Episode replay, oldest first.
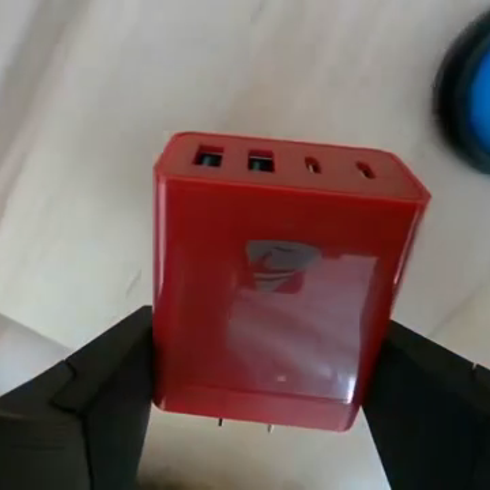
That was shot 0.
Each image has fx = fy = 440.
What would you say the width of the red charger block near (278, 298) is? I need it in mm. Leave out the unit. 42
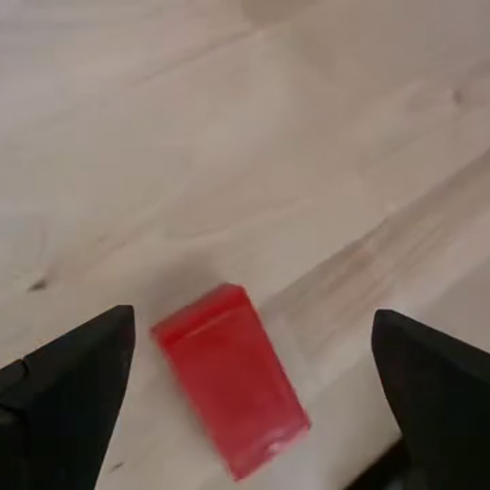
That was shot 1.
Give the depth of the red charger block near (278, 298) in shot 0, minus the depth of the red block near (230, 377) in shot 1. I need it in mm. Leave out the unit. -73
